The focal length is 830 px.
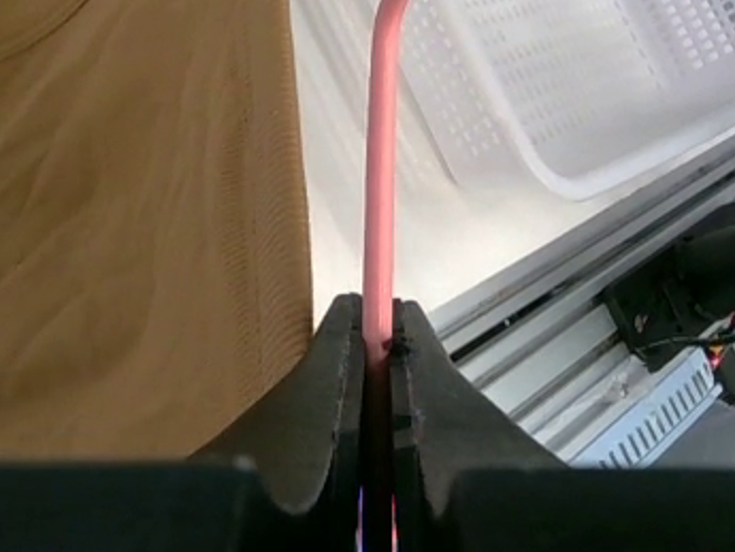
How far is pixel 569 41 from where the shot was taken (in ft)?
2.11

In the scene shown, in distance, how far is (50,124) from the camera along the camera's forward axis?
0.27m

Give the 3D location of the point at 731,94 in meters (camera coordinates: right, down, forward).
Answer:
(0.294, -0.146, 0.648)

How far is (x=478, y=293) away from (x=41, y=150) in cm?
31.9

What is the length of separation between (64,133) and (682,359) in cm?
49.6

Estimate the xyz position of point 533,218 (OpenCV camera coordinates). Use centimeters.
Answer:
(11.6, -4.1, 57.8)

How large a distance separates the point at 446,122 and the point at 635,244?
20.0 cm

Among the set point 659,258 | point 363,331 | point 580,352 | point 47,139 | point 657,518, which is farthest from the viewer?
point 659,258

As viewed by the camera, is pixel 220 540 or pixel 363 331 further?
pixel 363 331

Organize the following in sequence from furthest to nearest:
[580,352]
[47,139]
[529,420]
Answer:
[580,352] > [529,420] > [47,139]

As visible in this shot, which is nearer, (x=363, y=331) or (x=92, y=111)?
(x=363, y=331)

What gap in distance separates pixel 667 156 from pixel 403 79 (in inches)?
6.89

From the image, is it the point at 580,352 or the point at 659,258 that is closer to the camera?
the point at 580,352

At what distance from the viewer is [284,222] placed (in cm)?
17.6

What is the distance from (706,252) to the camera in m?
0.59

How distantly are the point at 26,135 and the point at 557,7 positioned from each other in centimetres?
48.3

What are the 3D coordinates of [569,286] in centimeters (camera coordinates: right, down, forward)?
(14.2, 0.7, 58.0)

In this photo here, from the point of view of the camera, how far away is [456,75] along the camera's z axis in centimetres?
49.8

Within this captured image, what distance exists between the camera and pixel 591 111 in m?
0.64

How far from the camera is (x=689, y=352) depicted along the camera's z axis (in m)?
0.62

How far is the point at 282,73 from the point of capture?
0.19m

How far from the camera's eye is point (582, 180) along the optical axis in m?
0.46

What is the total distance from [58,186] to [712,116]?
0.44 meters
